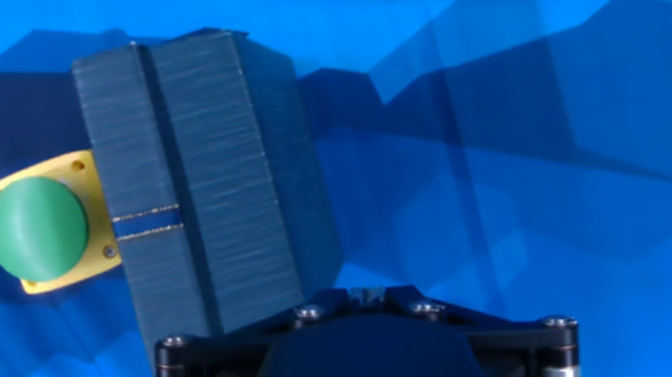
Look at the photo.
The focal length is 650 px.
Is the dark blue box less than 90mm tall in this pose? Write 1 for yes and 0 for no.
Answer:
0
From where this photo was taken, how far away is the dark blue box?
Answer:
The camera is 293mm from the dark blue box.
